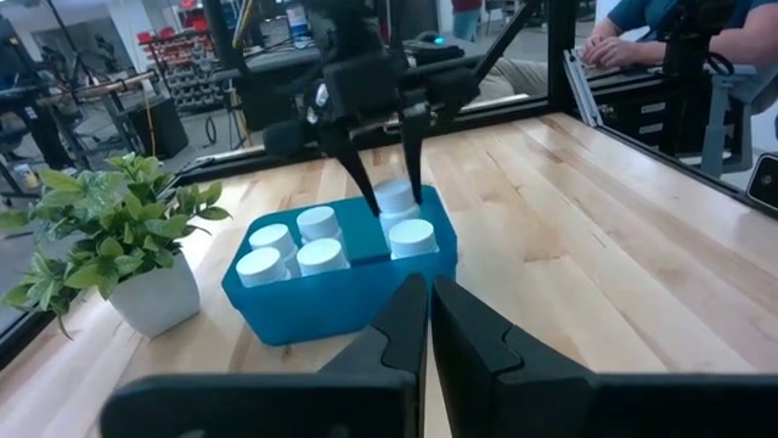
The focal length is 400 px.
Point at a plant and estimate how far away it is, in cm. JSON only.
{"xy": [112, 207], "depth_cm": 30.4}
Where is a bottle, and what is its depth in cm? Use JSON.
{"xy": [411, 235], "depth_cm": 30.7}
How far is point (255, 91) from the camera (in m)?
1.159
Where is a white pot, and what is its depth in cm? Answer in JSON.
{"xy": [154, 299], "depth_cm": 35.3}
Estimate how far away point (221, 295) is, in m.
0.419
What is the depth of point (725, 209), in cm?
38.5
